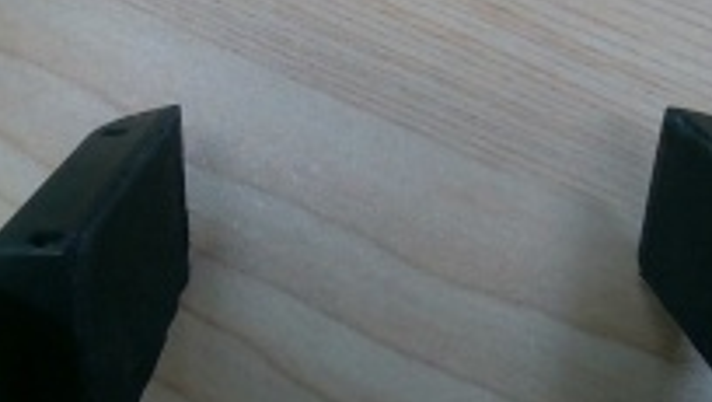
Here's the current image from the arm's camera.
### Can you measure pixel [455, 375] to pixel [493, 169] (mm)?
Approximately 31 mm.

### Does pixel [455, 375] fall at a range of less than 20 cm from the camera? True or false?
True.

